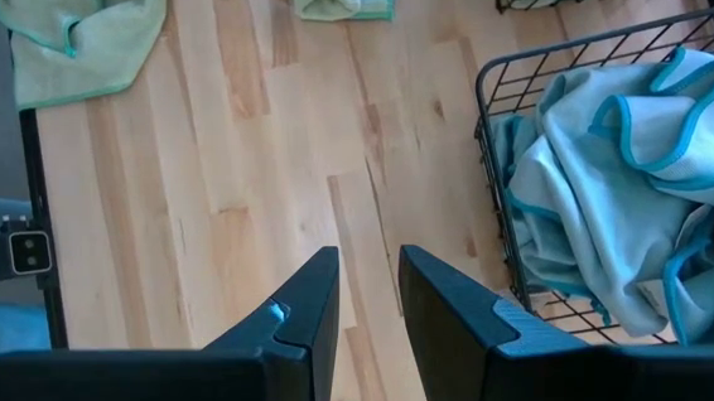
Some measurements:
Measured from the camera, the spot at pixel column 530, row 30 is 426 mm away.
Measured from the camera, the spot at pixel column 438, row 97 is 428 mm away.
Measured from the camera, the spot at pixel column 695, row 86 is 294 mm away.
Measured from the camera, the spot at pixel column 709, row 81 is 290 mm away.
Measured from the camera, the spot at pixel column 181, row 261 is 434 mm away.
